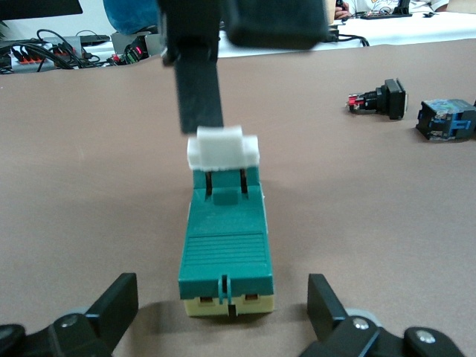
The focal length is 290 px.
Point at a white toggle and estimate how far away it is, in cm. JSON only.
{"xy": [222, 149], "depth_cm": 17.3}
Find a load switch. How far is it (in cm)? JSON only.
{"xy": [226, 238], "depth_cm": 14.7}
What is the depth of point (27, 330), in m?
0.143
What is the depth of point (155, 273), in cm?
16.9
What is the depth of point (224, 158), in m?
0.175
